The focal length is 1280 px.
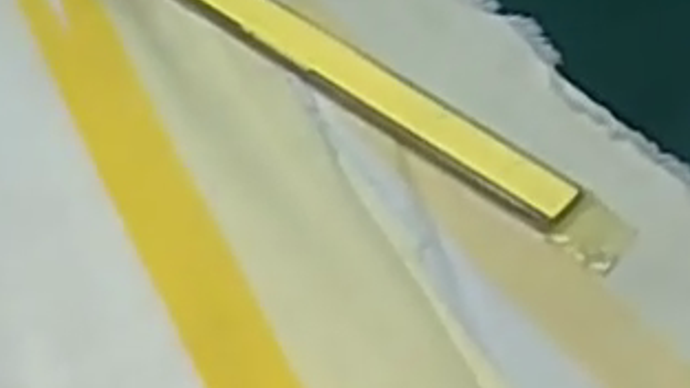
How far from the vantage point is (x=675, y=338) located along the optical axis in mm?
257

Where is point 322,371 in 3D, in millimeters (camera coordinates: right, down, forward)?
(-4, 35, 254)

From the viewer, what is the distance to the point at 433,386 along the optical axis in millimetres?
252

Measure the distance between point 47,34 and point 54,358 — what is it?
0.086 meters

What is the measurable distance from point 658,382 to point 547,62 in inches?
3.28

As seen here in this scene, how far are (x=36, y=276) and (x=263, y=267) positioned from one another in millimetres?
48

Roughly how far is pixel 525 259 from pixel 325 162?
0.049 metres

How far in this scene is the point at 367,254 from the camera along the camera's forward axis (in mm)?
270

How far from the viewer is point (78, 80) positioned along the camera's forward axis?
29.5 cm

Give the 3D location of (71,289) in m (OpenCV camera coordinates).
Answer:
(-0.057, 0.020, 0.265)

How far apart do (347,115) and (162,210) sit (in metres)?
0.049

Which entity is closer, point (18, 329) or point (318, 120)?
point (18, 329)

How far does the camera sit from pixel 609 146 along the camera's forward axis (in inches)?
11.30

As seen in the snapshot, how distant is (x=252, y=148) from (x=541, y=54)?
72 mm

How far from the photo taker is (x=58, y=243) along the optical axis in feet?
0.890

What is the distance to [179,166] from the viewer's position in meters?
0.280

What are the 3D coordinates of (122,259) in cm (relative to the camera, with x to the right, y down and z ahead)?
(-4.7, 1.4, 26.9)

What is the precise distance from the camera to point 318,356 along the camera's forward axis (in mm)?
256

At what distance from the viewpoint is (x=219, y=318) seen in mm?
259

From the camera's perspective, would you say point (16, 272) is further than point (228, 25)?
No

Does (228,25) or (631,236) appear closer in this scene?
(631,236)
